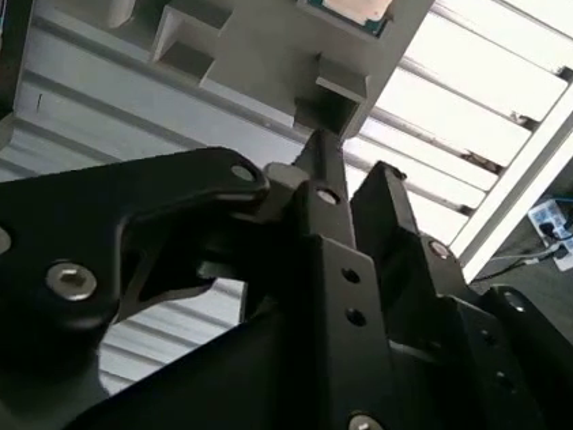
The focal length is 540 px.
What's the depth to the spot at (173, 55)?
The camera sees the spot at (173, 55) at a depth of 32.8cm.
Which is the more faraway one, the spot at (64, 161) or the spot at (541, 275)?
Of the spot at (64, 161) and the spot at (541, 275), the more distant from the viewpoint is the spot at (541, 275).
Estimate the real-world distance between the spot at (541, 275) and the spot at (172, 342).
A string stretched from the spot at (541, 275) to the spot at (172, 342) would measure 124.6cm.
Is the spot at (3, 300) out past 4cm from the camera? (yes/no)
Yes
